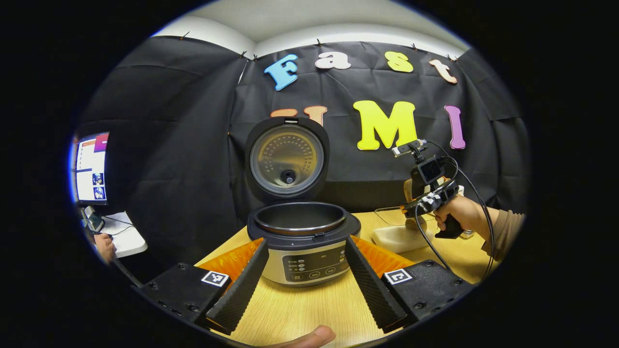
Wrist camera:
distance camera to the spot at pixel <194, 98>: 55.5 centimetres
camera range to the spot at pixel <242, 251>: 10.7 centimetres
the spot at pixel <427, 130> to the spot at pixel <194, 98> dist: 121.7 centimetres
